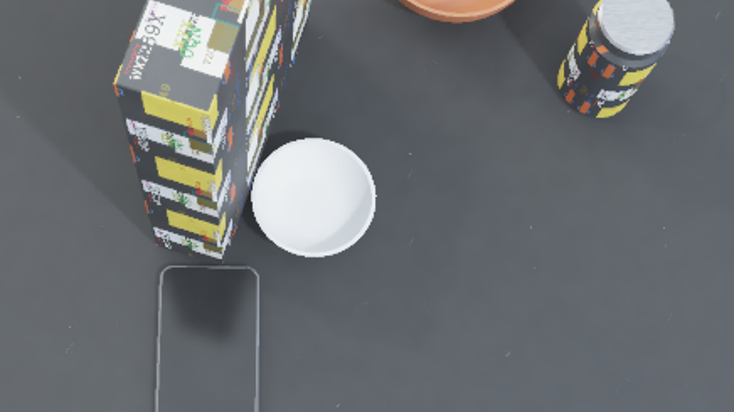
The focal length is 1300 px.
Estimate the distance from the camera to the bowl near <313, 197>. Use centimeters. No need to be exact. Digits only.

101

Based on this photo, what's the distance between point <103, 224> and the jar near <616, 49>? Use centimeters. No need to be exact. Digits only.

40

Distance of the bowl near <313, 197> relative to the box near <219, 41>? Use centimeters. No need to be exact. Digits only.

32

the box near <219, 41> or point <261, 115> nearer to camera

box near <219, 41>

